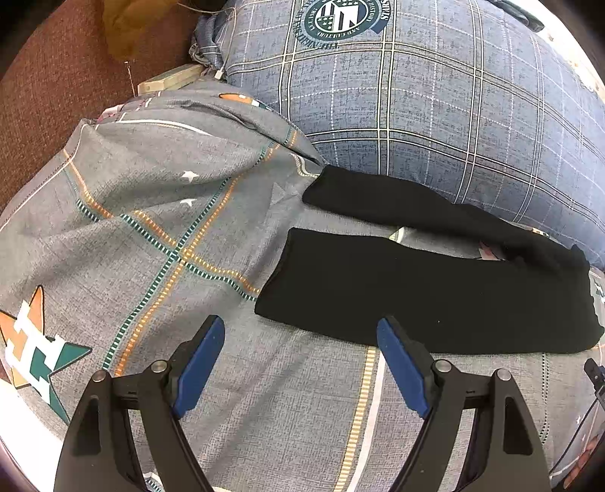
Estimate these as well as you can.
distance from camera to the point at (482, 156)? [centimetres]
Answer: Approximately 27.3 cm.
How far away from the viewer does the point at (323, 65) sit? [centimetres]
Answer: That's 27.3 cm.
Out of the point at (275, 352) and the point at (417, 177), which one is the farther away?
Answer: The point at (417, 177), by depth.
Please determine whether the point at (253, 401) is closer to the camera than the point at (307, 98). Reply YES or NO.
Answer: YES
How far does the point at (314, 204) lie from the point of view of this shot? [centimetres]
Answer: Approximately 30.5 cm.
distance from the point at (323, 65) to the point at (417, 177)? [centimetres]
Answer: Somewhere around 23.9 cm.
